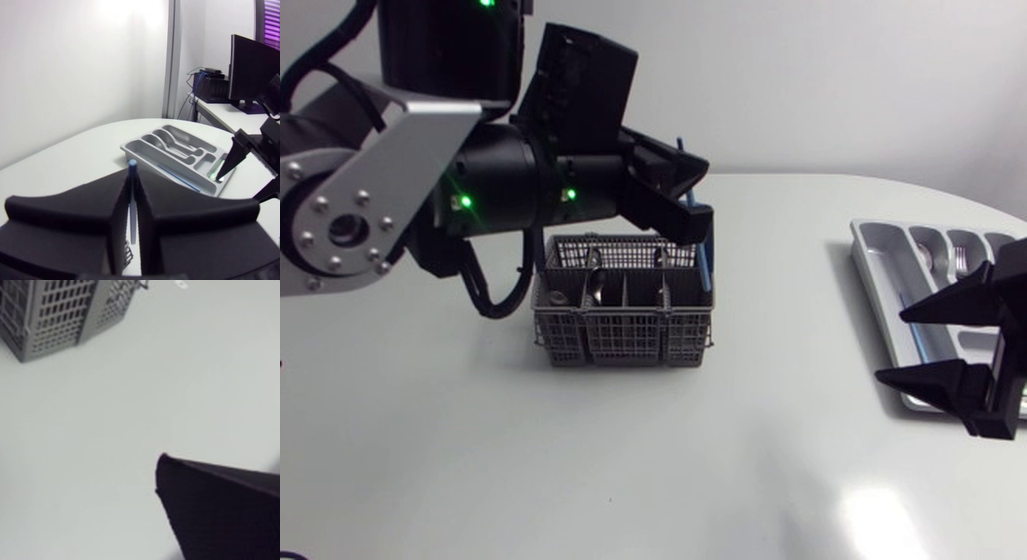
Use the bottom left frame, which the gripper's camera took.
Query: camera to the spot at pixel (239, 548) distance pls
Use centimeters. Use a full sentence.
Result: From the viewpoint of this photo, the spot at pixel (239, 548) is 7.2 centimeters away.
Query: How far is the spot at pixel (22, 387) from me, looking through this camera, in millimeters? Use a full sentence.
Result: The camera is separated from the spot at pixel (22, 387) by 323 millimeters.
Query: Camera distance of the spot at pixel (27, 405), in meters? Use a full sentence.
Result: Seen from the camera, the spot at pixel (27, 405) lies at a depth of 0.315 meters.
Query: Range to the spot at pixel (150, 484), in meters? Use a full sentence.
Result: Looking through the camera, the spot at pixel (150, 484) is about 0.321 meters away.
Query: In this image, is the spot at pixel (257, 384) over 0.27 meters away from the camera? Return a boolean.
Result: True
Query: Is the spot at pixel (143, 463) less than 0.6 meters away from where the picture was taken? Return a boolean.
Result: True
